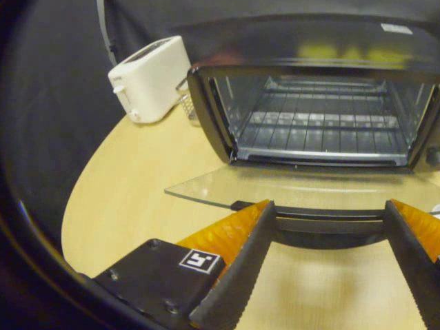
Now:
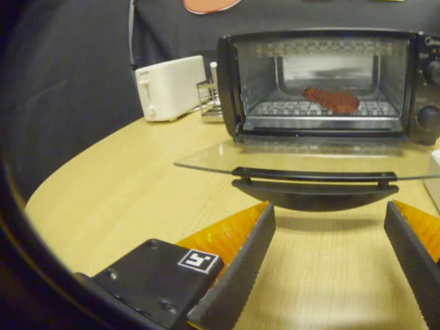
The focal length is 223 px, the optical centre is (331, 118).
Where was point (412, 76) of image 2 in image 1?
[431, 123]
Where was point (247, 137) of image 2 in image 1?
[241, 166]
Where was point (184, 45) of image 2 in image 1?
[160, 23]
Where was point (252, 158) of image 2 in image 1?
[247, 187]
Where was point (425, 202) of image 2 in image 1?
hidden
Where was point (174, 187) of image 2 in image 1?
[186, 230]
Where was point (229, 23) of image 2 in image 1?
out of view
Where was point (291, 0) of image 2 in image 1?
out of view
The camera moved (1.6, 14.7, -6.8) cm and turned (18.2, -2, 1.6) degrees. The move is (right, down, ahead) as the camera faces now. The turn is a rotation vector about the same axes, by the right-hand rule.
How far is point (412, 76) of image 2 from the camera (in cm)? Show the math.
In image 1: (431, 123)
Lens distortion: too large to triangulate
Depth ~ 29.7 cm
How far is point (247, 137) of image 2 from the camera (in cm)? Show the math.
In image 1: (241, 166)
Lens distortion: too large to triangulate
Depth ~ 33.7 cm
